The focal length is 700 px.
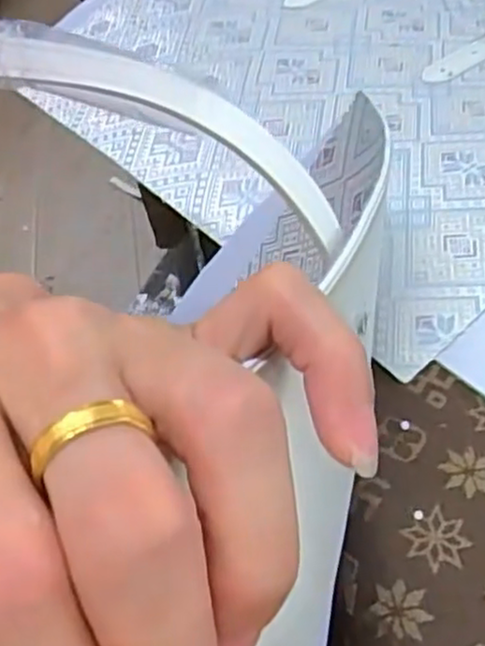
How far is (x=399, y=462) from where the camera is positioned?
0.959 ft

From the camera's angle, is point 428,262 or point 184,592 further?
point 428,262

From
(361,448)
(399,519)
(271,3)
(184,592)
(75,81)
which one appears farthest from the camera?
(271,3)

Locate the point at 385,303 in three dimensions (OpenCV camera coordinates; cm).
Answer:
(6.9, -1.0, 33.4)

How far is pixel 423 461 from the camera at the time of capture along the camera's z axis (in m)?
0.292

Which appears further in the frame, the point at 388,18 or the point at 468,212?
the point at 388,18

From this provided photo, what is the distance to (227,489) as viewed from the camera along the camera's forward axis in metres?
0.122

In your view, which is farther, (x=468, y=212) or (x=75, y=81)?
(x=468, y=212)

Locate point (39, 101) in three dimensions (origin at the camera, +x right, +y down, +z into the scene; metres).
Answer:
(-0.151, -0.167, 0.527)

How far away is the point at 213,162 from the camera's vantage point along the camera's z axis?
1.364 feet

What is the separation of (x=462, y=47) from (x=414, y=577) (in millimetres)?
367

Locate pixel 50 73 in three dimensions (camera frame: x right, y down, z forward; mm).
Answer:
(-60, -79, 220)

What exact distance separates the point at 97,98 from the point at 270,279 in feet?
0.321

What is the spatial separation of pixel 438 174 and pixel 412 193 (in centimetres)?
2.3

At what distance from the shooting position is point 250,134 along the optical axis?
194mm

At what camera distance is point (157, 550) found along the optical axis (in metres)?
0.109

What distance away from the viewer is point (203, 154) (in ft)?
1.380

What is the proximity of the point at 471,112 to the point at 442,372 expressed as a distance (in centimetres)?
19.2

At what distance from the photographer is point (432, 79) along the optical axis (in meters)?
0.450

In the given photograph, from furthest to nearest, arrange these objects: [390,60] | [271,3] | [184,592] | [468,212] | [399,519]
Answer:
[271,3] > [390,60] > [468,212] > [399,519] > [184,592]

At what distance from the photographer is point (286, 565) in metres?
0.123

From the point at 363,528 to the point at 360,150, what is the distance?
0.517ft

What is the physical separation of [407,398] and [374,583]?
8.1 cm
